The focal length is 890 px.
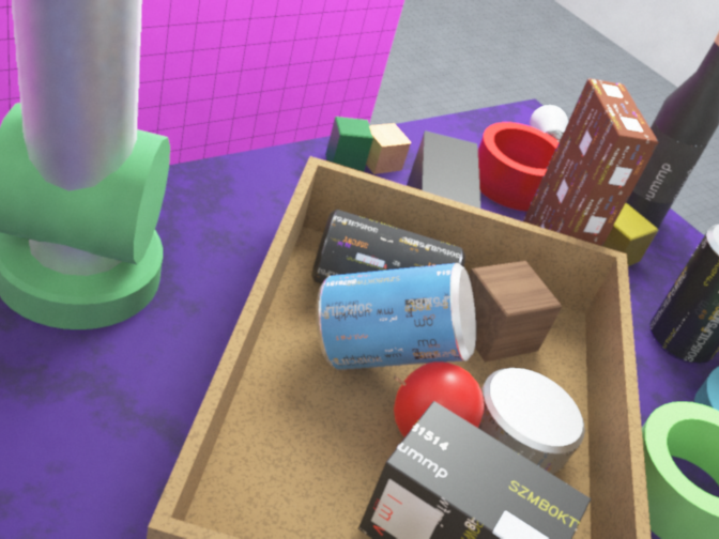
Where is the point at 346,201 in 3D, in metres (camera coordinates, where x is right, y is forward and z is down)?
(-0.012, 0.811, -0.062)

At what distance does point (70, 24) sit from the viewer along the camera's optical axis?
516 mm

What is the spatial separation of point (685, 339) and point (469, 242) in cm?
21.7

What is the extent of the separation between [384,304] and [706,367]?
1.180 feet

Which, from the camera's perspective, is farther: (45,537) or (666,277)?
(666,277)

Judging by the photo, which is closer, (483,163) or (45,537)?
(45,537)

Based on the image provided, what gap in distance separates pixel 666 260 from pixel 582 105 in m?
0.228

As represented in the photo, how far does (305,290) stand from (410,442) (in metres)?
0.235

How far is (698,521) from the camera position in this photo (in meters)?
0.640

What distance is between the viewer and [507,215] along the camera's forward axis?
0.939 m

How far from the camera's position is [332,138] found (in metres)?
0.917

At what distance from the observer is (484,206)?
94.0 centimetres

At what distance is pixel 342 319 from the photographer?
0.661 metres

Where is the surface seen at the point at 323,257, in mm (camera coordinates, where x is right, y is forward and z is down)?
(-30, 741, -10)

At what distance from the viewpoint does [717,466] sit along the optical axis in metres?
0.717

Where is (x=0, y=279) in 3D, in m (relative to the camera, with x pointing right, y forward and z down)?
(-0.271, 0.671, 0.008)

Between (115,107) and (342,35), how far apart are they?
0.780m

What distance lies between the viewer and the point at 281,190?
0.877 meters

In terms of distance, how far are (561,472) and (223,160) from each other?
0.446m

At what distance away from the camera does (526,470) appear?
0.578 m
